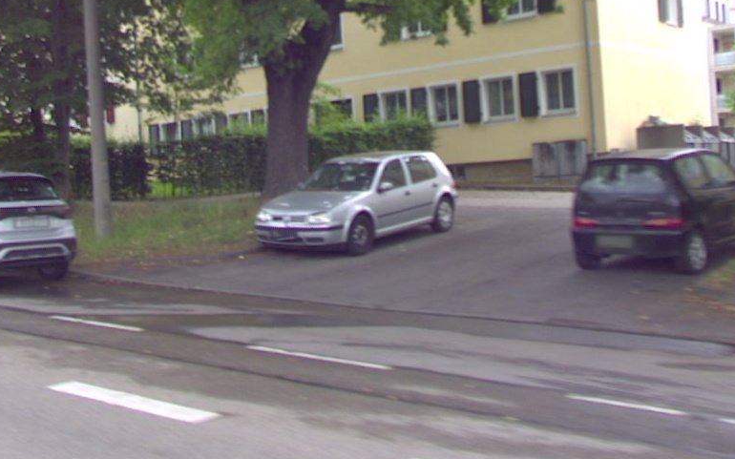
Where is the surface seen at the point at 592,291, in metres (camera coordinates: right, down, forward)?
(2.51, 0.67, 11.08)

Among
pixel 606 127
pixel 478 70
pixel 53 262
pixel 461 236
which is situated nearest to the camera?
pixel 53 262

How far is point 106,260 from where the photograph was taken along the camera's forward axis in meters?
14.7

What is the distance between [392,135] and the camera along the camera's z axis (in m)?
26.7

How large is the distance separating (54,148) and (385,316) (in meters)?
14.6

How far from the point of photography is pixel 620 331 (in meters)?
9.13

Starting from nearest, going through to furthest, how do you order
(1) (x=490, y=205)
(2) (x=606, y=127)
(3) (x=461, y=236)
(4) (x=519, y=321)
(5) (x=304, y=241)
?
(4) (x=519, y=321) < (5) (x=304, y=241) < (3) (x=461, y=236) < (1) (x=490, y=205) < (2) (x=606, y=127)

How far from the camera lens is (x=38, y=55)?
1911 centimetres

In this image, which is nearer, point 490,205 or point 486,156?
point 490,205

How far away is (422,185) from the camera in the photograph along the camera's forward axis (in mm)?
16346

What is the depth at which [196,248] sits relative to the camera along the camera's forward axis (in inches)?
597

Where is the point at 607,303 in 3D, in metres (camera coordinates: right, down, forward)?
(2.52, 0.75, 10.42)

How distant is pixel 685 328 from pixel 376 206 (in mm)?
6431

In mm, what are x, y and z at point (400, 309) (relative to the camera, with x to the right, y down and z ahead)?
(350, 856, 10735)

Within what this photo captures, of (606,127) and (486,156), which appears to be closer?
(606,127)

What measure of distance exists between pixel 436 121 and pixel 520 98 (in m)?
2.50

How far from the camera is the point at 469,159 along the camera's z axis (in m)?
29.4

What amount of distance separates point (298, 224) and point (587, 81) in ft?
50.1

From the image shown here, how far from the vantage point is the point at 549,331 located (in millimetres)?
9208

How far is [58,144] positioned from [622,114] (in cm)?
1600

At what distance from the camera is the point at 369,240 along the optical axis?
1463cm

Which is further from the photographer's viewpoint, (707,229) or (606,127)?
(606,127)

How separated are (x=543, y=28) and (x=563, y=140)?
3.19m
